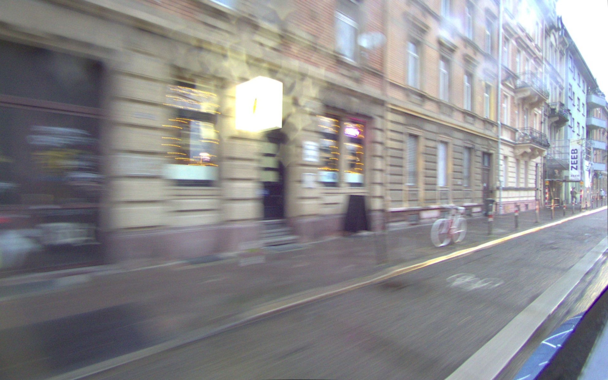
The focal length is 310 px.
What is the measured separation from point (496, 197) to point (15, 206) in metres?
20.1

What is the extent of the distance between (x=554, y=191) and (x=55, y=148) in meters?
33.8

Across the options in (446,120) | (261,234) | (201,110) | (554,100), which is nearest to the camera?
(201,110)

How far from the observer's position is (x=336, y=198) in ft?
30.5

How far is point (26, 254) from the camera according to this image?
4.91 meters

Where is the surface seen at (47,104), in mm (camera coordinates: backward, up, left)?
(-5075, 1264, 4085)

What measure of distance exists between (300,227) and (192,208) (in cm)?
282

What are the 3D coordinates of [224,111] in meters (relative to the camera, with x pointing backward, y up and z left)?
(-6.86, 1.58, 1.66)

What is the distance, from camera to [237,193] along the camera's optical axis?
271 inches

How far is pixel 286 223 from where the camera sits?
8441 mm

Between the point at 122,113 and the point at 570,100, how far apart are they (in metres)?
39.2

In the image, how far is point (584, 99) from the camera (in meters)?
36.7

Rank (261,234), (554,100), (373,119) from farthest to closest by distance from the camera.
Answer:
(554,100) > (373,119) > (261,234)

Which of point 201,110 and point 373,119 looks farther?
point 373,119

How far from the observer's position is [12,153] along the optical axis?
4.81 m

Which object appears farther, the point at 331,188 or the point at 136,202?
the point at 331,188

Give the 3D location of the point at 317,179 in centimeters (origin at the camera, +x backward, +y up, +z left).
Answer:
(-850, 19, -48)

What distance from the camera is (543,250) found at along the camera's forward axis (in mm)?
7927

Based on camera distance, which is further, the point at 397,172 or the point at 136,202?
the point at 397,172

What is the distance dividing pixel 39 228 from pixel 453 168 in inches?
560

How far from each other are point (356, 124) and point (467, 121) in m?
7.13

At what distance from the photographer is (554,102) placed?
25.6 metres

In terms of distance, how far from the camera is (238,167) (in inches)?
272
